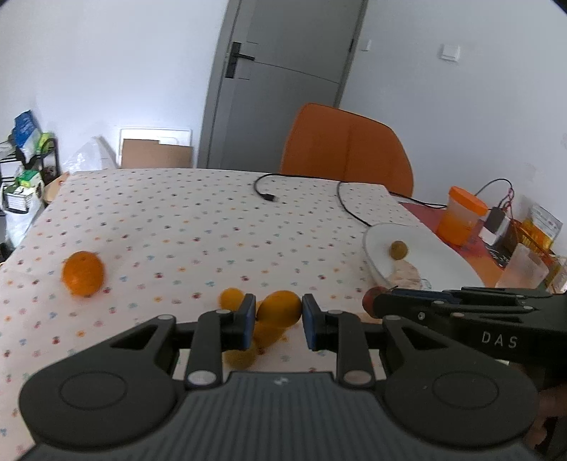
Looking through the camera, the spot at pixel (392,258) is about 35.5 centimetres away.
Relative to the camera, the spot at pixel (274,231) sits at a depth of 35.9 centimetres.
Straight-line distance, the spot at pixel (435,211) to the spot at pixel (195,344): 72.3 centimetres.
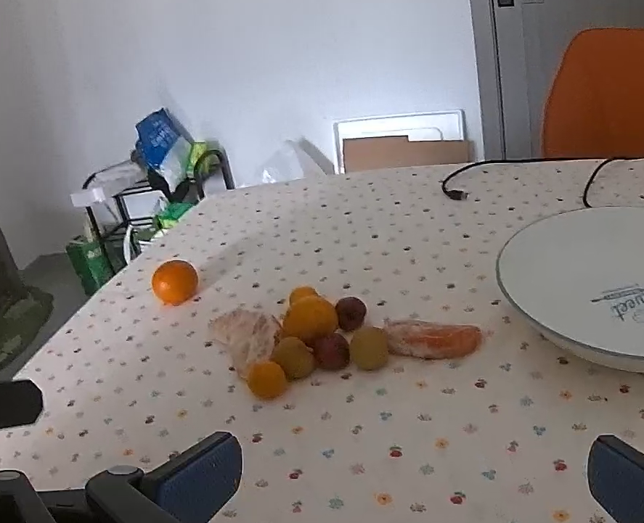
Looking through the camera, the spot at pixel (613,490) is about 9.8 centimetres away.
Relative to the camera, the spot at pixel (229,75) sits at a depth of 197.2 centimetres.
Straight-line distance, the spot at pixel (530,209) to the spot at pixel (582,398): 27.6 centimetres.
